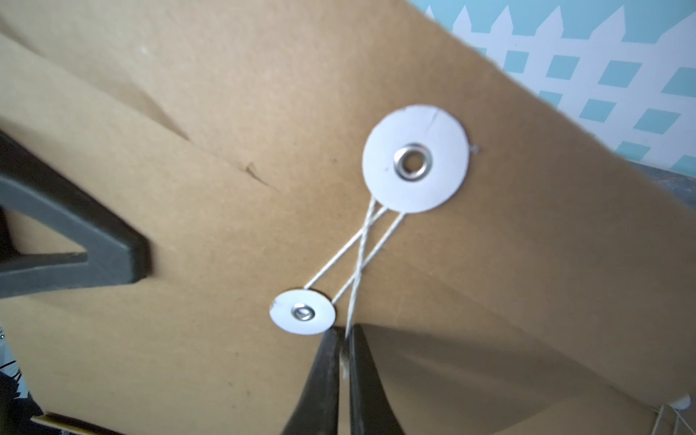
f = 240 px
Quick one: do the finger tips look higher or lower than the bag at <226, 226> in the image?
The finger tips are lower in the image.

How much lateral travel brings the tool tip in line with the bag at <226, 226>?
Roughly 3.7 cm to the left for the bag at <226, 226>.

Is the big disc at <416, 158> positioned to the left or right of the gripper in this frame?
Right, judging by the image.

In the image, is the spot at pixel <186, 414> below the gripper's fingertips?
Yes.

